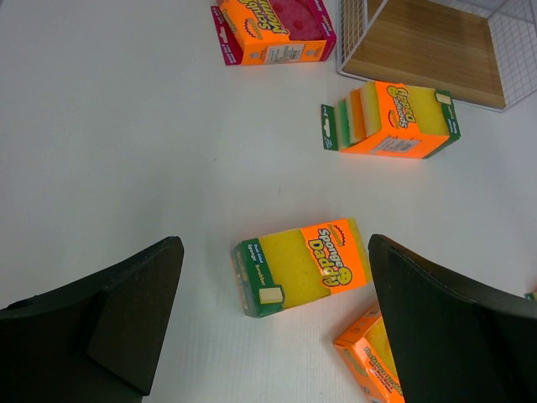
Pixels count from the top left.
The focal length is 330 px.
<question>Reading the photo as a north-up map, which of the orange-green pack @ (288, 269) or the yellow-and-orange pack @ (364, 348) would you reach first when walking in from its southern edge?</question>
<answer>the yellow-and-orange pack</answer>
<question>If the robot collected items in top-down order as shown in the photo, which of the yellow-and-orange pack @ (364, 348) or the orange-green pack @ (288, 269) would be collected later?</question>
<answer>the yellow-and-orange pack</answer>
